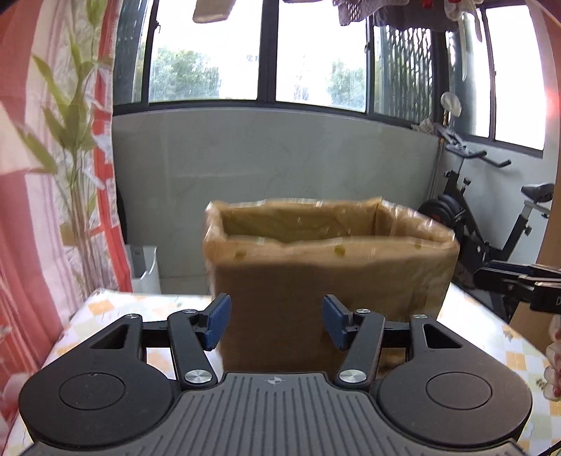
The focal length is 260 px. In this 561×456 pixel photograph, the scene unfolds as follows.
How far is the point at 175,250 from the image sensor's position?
1.47 m

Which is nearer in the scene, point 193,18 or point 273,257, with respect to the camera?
point 273,257

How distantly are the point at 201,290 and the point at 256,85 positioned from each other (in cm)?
127.5

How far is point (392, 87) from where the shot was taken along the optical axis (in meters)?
1.64

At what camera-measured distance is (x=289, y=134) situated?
1410 millimetres

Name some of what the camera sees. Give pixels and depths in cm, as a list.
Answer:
- exercise bike (469, 220): 127.4 cm
- pale checked cloth (115, 308): 46.2 cm
- yellowish plastic bag (329, 273): 23.2 cm

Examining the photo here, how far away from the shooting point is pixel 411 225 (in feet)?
1.16

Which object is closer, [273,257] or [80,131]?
[273,257]

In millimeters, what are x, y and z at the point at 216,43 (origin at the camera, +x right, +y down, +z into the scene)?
(-353, -1168, 1233)

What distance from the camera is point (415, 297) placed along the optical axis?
27.3 centimetres

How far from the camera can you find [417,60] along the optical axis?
63.22 inches

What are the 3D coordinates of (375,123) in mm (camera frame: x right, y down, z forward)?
(652, -746, 1509)

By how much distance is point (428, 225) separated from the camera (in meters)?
0.32

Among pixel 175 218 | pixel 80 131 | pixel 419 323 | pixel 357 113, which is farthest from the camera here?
pixel 357 113

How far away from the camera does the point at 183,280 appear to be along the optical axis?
1.51 metres

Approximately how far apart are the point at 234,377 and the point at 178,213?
145.3 cm

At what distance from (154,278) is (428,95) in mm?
2401

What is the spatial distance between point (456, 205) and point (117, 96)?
7.243 feet
